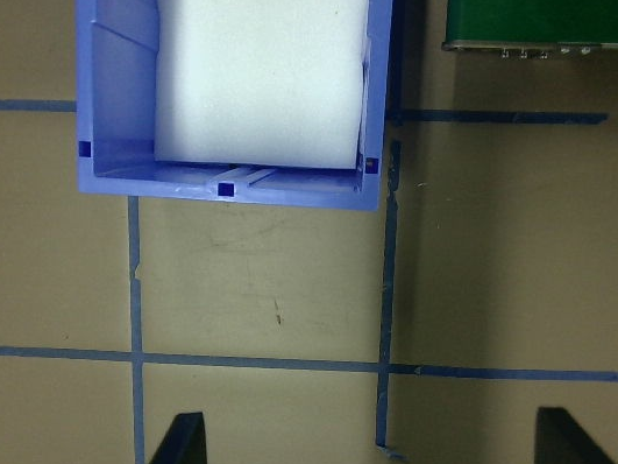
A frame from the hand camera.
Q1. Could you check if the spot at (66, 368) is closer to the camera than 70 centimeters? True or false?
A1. true

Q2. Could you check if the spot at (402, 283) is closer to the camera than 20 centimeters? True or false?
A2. false

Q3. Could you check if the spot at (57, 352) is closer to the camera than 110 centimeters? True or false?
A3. true

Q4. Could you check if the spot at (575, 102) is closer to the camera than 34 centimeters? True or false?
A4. false

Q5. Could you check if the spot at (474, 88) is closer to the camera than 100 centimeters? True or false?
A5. true

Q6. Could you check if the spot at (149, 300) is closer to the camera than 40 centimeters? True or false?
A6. false

